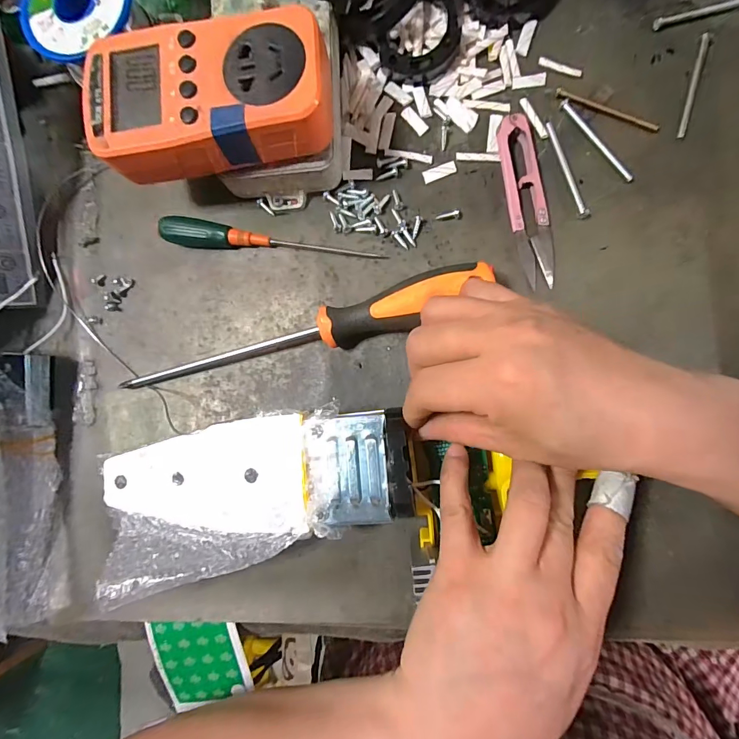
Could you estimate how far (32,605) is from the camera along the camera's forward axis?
0.249 metres

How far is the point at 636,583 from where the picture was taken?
8.65 inches

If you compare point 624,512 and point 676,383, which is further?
point 624,512

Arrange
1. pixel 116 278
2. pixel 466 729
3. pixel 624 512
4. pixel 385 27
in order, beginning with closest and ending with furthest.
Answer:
1. pixel 466 729
2. pixel 624 512
3. pixel 385 27
4. pixel 116 278

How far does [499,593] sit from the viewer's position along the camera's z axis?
0.160 metres

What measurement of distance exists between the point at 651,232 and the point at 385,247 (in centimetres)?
15.7

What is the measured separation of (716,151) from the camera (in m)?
0.237

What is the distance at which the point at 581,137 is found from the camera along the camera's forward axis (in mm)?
242

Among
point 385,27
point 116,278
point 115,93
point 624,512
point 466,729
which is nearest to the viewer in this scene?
point 466,729

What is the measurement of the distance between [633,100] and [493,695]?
1.045ft

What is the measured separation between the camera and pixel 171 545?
0.222 metres

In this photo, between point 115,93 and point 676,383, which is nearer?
point 676,383

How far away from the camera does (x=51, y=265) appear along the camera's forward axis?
0.271 metres

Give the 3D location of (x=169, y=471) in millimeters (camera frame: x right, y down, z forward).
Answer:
(-119, 61, 233)

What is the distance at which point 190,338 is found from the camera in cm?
26.5

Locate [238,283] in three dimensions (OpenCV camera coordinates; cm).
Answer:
(-8.7, -5.7, 26.3)

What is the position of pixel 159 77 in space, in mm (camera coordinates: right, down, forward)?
(-108, -149, 206)

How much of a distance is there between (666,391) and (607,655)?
0.244 metres

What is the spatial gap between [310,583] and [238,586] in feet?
0.146

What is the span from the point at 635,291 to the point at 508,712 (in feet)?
0.724

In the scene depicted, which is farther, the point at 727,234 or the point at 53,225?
the point at 53,225

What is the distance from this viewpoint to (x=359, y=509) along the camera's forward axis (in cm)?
21.2

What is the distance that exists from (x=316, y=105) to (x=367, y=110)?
72 millimetres
